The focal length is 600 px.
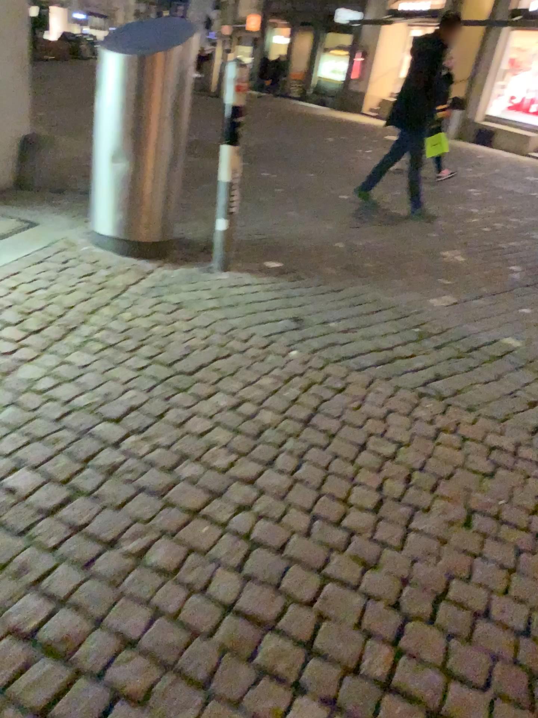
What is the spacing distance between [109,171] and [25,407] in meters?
1.68

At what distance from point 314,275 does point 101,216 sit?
1383 mm

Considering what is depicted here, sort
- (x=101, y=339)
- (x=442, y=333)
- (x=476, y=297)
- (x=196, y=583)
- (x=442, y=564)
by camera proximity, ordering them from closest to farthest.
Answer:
(x=196, y=583) < (x=442, y=564) < (x=101, y=339) < (x=442, y=333) < (x=476, y=297)

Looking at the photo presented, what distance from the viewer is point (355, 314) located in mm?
3393

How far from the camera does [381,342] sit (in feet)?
10.1

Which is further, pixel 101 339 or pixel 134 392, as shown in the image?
pixel 101 339

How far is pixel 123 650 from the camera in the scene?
1.34 meters

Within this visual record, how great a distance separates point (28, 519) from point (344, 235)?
376 cm

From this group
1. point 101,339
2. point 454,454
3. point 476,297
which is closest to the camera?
point 454,454

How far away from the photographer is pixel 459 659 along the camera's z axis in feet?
4.76

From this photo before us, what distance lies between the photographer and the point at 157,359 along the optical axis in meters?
2.53

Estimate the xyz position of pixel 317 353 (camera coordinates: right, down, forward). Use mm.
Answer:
(231, 10, 2838)

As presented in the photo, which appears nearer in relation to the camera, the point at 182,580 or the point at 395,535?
the point at 182,580

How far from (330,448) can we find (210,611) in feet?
2.78

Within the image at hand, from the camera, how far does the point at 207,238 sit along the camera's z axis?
413cm

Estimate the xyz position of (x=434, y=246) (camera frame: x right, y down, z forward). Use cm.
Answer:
(139, -87, 497)

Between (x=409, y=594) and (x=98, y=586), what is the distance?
0.82 meters

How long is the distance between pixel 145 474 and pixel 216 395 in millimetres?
549

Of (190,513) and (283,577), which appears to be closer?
(283,577)

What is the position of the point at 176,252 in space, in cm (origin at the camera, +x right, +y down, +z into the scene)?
(-58, -63, 379)

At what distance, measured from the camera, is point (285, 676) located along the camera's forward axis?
1351mm

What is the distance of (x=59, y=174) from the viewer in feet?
14.8

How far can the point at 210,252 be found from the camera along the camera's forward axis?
3768 mm
